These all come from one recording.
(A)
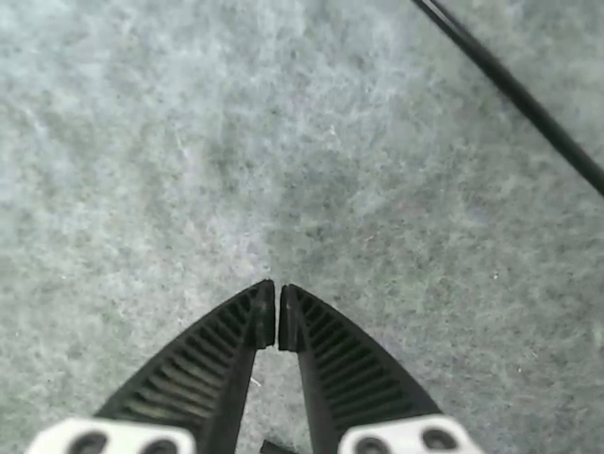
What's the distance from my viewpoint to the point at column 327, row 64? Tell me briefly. Estimated at 0.118 metres.
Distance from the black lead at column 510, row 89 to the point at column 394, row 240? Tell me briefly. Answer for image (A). That's roughly 0.052 metres.
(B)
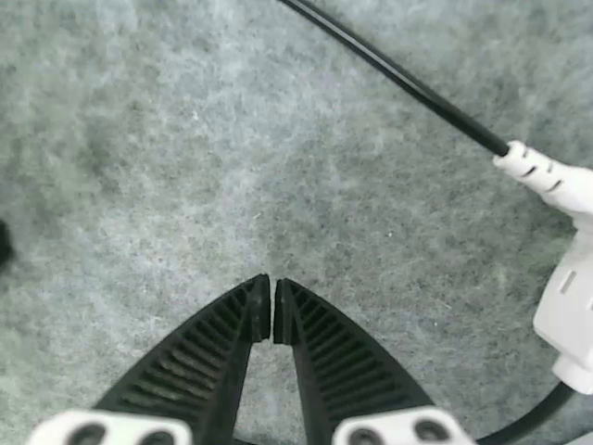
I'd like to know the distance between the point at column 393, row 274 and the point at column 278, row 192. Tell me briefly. I'd say 0.044 metres.
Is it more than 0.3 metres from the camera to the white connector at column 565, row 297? no
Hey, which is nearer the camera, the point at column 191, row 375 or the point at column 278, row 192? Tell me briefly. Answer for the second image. Going with the point at column 191, row 375.
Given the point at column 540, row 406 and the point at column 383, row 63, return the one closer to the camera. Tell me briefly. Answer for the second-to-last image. I'd say the point at column 383, row 63.
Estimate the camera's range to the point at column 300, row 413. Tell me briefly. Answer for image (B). It's about 0.144 metres away.
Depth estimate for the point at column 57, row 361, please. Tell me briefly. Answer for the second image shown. Around 0.139 metres.
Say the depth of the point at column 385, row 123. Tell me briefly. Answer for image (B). The depth is 0.121 metres.
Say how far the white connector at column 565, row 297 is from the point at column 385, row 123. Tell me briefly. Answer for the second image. 0.072 metres or so.
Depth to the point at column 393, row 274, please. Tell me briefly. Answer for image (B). Around 0.132 metres.
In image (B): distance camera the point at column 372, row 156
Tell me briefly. Roughly 0.123 metres from the viewpoint.
